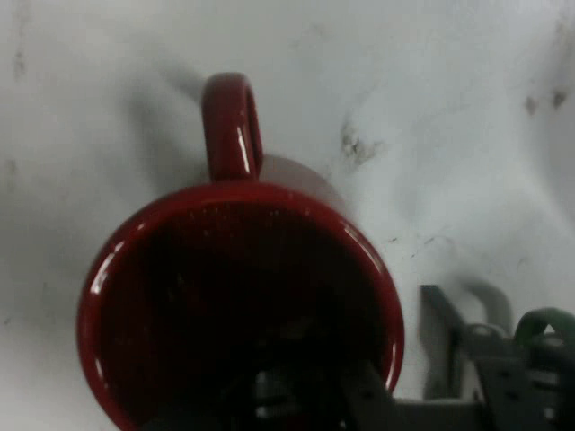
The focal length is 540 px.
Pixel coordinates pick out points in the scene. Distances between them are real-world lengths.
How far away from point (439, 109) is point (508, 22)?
42 mm

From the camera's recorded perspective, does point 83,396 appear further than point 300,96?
Yes

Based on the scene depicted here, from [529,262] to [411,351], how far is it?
0.068m

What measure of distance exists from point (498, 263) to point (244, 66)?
142mm

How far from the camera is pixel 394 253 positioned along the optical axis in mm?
246

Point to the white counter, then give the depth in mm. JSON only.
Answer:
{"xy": [466, 118], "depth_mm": 230}

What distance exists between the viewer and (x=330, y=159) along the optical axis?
234 millimetres

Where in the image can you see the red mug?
[238, 314]

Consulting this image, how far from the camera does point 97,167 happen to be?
0.765ft

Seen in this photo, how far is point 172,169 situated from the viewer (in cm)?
23.4

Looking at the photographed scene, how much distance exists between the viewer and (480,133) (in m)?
0.232

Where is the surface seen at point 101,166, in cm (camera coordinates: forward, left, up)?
(23.3, 8.0, 2.1)

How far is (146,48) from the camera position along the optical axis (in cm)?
22.1

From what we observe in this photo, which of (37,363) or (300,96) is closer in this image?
(300,96)

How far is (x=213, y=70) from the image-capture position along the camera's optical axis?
0.223m

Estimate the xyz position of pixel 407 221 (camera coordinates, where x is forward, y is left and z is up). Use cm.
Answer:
(24.2, -5.3, -0.3)

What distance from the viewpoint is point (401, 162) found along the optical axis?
23.5 cm

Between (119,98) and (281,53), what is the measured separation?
0.228 ft

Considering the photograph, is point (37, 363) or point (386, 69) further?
point (37, 363)
